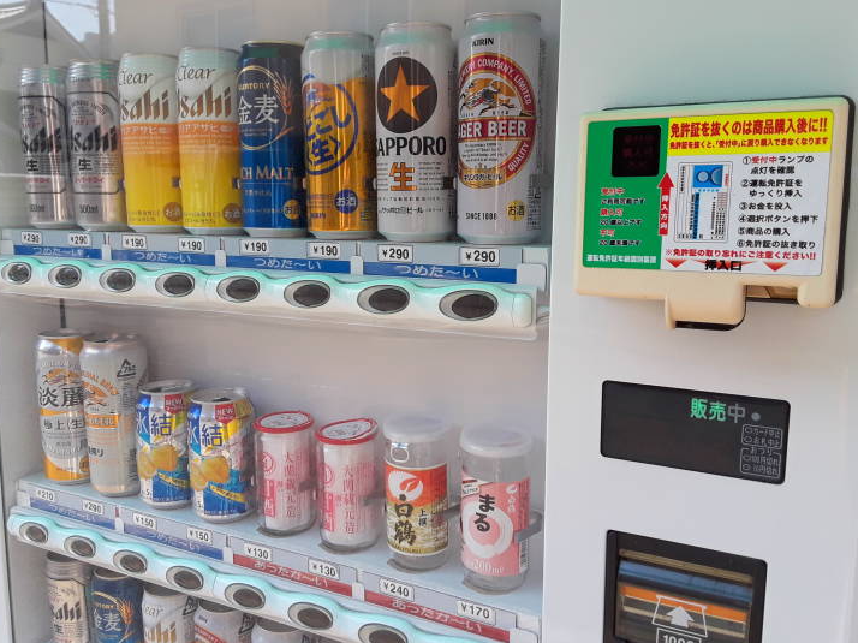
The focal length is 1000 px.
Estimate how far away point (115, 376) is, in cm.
94.9
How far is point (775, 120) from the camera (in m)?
0.55
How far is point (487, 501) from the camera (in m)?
0.76
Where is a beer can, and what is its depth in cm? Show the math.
Pixel: (500, 129)
Endpoints: (498, 242), (502, 13)
Size in pixels = sqrt((502 - 498)^2 + (242 - 13)^2) = 229 px
Physical size ≈ 16.6 cm
Depth = focal length * physical size / size in pixels = 1000 * 16.6 / 229 = 72.5 cm
